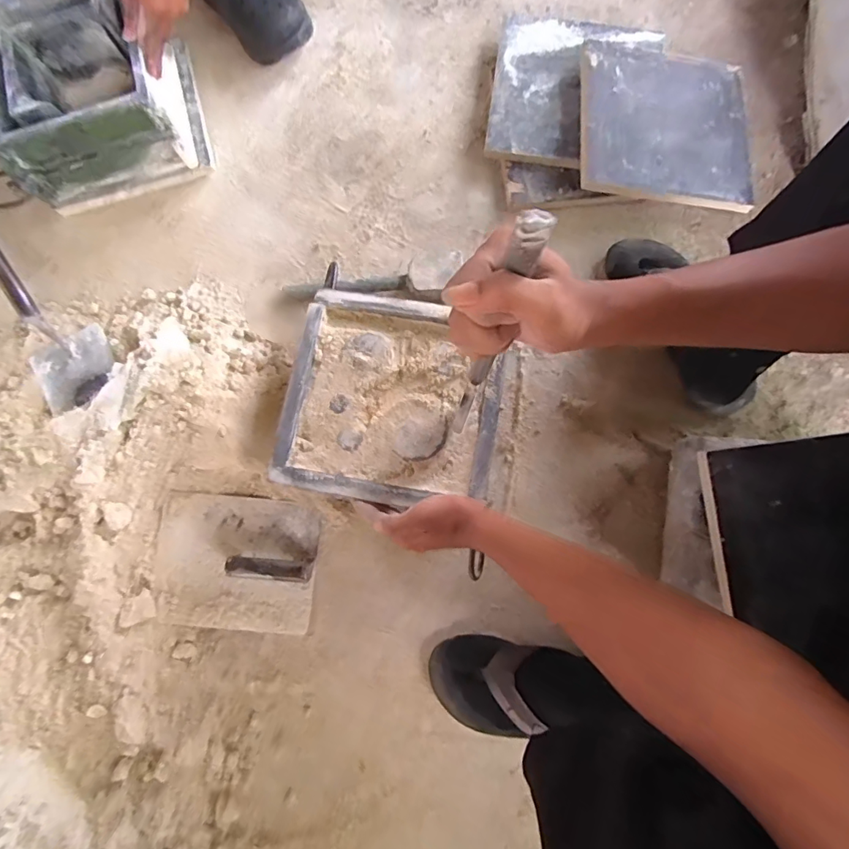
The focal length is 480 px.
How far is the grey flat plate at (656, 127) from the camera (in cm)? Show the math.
Edges: (580, 127), (747, 127)
Real size ≈ 24.3 cm
Apparent size = 747 − 580 = 167 px
Distance from the camera = focal length × real size / apparent size = 480 × 24.3 / 167 = 69.8 cm
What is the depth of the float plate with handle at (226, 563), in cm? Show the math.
Edges: (153, 563), (315, 563)
Real size ≈ 20.8 cm
Apparent size = 315 − 153 = 162 px
Distance from the camera = focal length × real size / apparent size = 480 × 20.8 / 162 = 61.6 cm
